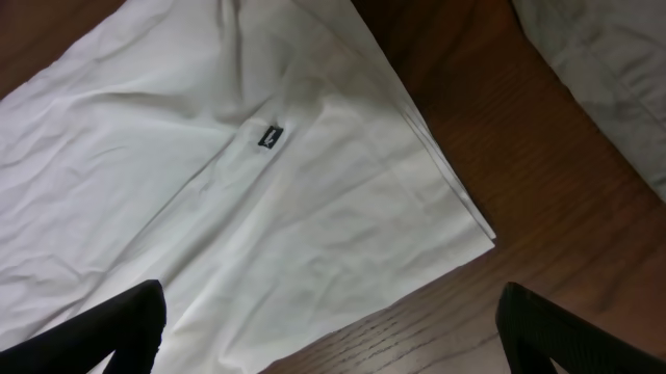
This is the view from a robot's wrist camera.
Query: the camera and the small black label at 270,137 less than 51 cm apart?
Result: Yes
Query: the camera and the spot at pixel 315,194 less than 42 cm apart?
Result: Yes
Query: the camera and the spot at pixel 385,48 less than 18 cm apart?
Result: No
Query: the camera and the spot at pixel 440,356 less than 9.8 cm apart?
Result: No
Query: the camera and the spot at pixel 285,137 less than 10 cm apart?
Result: No
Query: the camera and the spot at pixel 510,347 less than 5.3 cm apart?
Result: No
